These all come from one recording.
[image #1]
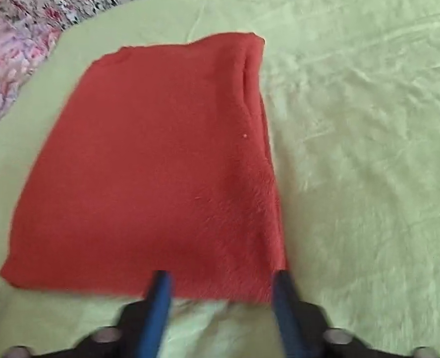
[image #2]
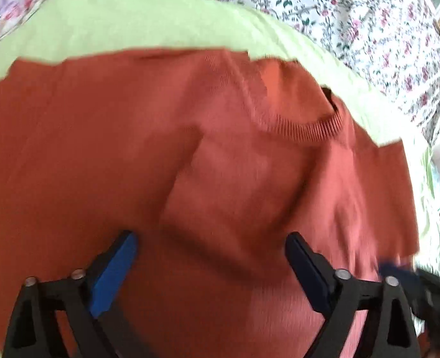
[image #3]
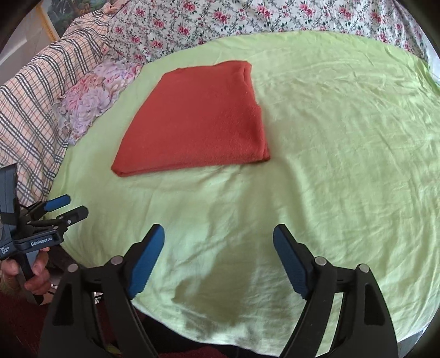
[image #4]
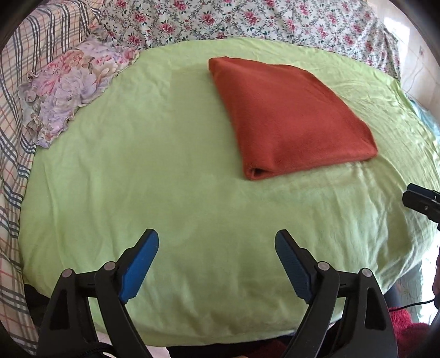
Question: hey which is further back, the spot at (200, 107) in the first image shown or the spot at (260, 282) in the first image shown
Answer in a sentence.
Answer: Between the spot at (200, 107) in the first image shown and the spot at (260, 282) in the first image shown, the one lying at greater depth is the spot at (200, 107) in the first image shown.

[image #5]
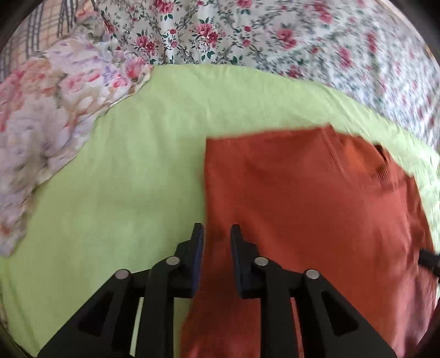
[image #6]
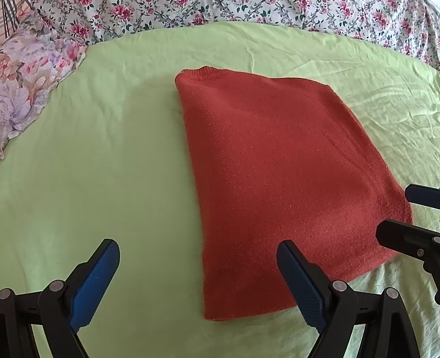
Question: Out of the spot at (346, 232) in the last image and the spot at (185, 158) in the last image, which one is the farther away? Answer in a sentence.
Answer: When the spot at (346, 232) in the last image and the spot at (185, 158) in the last image are compared by camera distance, the farther is the spot at (185, 158) in the last image.

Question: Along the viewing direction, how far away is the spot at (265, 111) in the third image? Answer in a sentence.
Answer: The spot at (265, 111) in the third image has a depth from the camera of 24.3 cm.

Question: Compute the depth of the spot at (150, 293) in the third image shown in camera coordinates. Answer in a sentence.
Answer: The spot at (150, 293) in the third image shown has a depth from the camera of 14.9 cm.

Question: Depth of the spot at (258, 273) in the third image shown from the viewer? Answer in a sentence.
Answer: The distance from the camera to the spot at (258, 273) in the third image shown is 11.9 cm.

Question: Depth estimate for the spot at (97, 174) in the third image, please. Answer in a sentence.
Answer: The spot at (97, 174) in the third image appears at a camera distance of 29.9 cm.

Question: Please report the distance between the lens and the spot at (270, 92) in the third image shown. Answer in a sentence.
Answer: The spot at (270, 92) in the third image shown is at a depth of 27.4 cm.

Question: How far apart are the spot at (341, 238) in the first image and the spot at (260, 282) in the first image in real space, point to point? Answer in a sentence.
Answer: Going straight from the spot at (341, 238) in the first image to the spot at (260, 282) in the first image covers 5.3 cm.

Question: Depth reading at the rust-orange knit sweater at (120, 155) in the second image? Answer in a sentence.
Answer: Looking through the camera, the rust-orange knit sweater at (120, 155) in the second image is about 11.9 cm away.

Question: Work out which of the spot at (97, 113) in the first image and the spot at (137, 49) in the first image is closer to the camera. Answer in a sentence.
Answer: The nearer to the camera, of the spot at (97, 113) in the first image and the spot at (137, 49) in the first image, is the spot at (97, 113) in the first image.

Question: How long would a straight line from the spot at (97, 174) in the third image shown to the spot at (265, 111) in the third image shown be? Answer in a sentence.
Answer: The spot at (265, 111) in the third image shown lies at a distance from the spot at (97, 174) in the third image shown of about 34.9 cm.

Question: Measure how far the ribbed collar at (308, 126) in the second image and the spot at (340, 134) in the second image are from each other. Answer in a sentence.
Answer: The segment joining the ribbed collar at (308, 126) in the second image and the spot at (340, 134) in the second image has a length of 5.6 cm.

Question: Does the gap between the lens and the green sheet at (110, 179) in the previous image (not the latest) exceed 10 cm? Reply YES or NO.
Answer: YES

